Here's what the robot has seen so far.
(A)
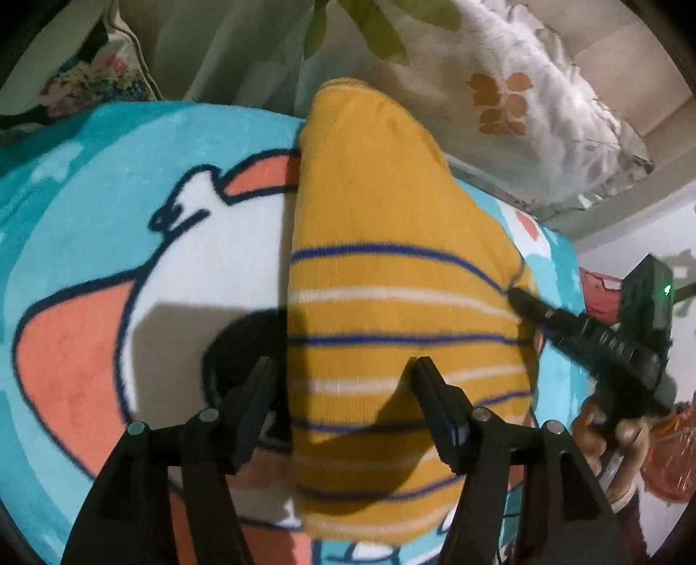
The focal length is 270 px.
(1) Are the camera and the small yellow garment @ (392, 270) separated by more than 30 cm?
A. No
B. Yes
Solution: A. No
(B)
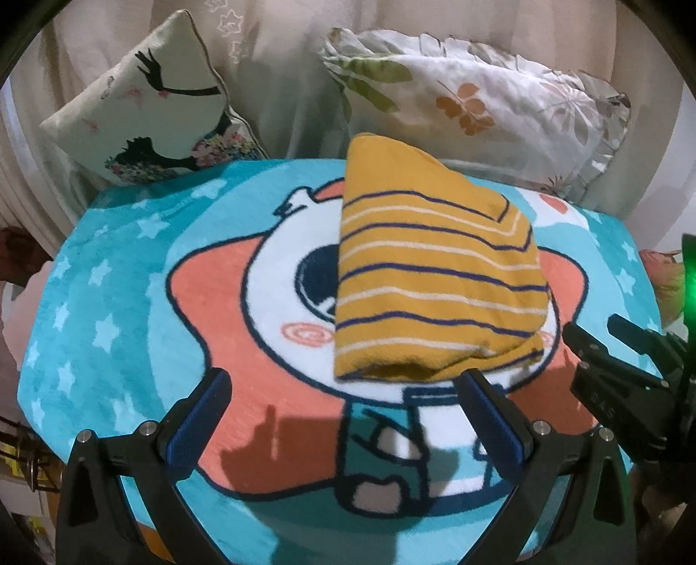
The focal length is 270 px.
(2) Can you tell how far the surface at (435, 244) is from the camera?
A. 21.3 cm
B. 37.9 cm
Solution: A. 21.3 cm
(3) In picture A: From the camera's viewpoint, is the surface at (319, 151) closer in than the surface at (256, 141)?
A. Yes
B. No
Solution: A. Yes
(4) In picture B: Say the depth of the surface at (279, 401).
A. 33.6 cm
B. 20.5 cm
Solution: B. 20.5 cm
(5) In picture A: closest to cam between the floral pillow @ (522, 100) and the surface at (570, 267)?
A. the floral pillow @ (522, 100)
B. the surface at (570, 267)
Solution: A. the floral pillow @ (522, 100)
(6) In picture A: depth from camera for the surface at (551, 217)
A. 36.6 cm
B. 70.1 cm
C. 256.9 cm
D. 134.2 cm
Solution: A. 36.6 cm
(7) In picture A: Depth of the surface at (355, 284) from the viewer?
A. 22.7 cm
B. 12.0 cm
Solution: B. 12.0 cm
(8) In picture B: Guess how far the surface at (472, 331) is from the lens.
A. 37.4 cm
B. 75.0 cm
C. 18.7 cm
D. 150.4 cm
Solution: C. 18.7 cm
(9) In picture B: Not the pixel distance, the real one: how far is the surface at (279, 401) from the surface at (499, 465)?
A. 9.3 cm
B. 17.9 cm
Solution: B. 17.9 cm
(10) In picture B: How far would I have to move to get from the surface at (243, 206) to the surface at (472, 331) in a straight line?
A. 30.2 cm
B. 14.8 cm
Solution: A. 30.2 cm
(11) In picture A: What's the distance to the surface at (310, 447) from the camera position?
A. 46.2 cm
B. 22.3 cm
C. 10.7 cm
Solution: C. 10.7 cm
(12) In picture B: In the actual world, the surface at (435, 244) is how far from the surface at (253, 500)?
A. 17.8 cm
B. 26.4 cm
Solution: B. 26.4 cm
